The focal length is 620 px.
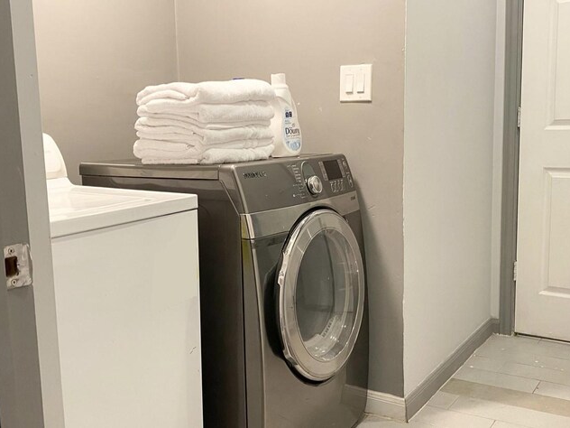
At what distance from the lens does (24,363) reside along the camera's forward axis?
743 mm

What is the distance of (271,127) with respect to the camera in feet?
6.56

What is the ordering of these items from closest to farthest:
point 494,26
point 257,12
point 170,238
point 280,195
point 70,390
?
point 70,390 → point 170,238 → point 280,195 → point 257,12 → point 494,26

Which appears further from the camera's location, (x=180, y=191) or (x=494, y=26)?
(x=494, y=26)

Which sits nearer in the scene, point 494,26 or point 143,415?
point 143,415

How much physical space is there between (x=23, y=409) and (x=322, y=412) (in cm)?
130

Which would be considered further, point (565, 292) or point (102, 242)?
point (565, 292)

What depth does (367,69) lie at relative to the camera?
2089mm

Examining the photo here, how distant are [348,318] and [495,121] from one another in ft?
4.77

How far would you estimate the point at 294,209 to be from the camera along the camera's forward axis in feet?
5.77

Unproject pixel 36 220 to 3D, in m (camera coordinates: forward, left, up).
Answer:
(0.77, 0.31, -0.01)

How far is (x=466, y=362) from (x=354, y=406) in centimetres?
82

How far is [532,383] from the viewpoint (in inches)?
97.1

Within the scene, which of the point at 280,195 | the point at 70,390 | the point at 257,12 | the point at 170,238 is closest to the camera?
the point at 70,390

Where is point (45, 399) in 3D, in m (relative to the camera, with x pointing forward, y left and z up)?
(0.79, 0.31, -0.24)

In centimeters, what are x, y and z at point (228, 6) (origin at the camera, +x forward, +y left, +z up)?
(238, 22, 80)

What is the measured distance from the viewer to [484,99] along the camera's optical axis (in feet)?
9.18

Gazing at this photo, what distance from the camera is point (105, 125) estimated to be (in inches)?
90.6

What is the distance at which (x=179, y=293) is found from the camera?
1491 mm

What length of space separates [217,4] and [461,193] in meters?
1.26

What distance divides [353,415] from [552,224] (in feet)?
4.65

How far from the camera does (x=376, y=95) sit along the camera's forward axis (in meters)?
2.09

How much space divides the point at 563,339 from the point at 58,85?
2.47 metres
